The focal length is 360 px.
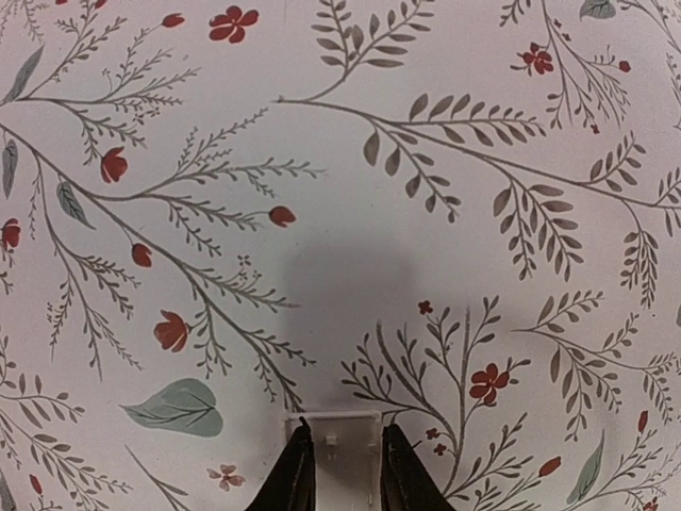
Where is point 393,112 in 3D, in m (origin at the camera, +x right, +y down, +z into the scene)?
(0.015, -0.042, 0.102)

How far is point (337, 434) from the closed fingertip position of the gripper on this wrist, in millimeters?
5

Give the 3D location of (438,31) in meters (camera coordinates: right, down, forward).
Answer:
(0.033, -0.075, 0.104)

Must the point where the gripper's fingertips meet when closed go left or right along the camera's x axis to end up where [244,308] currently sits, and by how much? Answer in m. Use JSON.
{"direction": "left", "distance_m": 0.029}

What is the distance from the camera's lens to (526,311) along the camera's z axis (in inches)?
4.00

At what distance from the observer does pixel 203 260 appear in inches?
3.85

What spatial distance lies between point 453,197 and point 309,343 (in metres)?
0.059

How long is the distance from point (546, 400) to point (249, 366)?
9.6cm

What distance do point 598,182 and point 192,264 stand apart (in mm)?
137

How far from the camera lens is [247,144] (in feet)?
0.326

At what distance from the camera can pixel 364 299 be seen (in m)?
0.099

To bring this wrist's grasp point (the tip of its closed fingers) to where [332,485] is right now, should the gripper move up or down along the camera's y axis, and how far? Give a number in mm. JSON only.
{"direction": "down", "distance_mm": 20}

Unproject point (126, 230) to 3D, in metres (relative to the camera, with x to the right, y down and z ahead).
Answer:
(-0.065, -0.007, 0.097)

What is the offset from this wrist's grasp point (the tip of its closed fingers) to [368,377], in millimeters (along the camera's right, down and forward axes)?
(6, -17, 5)

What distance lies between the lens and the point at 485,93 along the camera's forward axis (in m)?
0.104

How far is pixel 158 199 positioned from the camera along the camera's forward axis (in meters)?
0.098

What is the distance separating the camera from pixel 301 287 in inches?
3.89

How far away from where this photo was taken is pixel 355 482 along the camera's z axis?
9.7 centimetres

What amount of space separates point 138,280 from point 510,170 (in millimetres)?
118

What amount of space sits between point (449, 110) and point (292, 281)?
0.229ft

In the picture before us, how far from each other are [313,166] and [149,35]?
0.259ft

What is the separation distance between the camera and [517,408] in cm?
10.1
